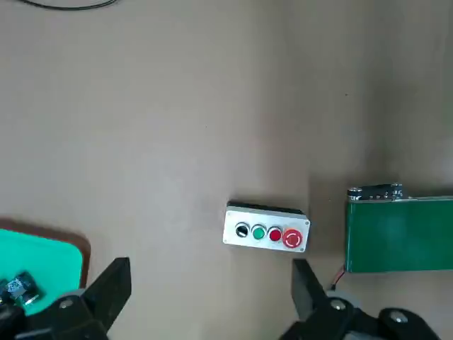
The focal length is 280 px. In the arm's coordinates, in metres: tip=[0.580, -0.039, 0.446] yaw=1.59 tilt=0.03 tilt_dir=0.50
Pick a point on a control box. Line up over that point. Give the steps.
Control box: at (255, 226)
Spot straight below the gripper: (224, 166)
Error right in the image ≈ 0.063 m
Error up in the image ≈ -0.112 m
Image right, in the arm's axes = (cos(yaw), sin(yaw)) = (cos(1.59), sin(1.59)) = (-0.019, 1.000)
Image up, in the arm's axes = (-sin(yaw), cos(yaw)) = (-1.000, -0.019)
Move = error right × image right + error up × image up = 0.063 × (-0.019, 1.000) + (-0.112) × (-1.000, -0.019) = (0.111, 0.065) m
Goal = tip + move = (0.580, -0.039) + (0.111, 0.065) = (0.691, 0.026) m
Length of the move = √(0.111² + 0.065²) = 0.129 m
Lined up before moving (within 0.02 m)? 0.129 ≥ 0.02, so no
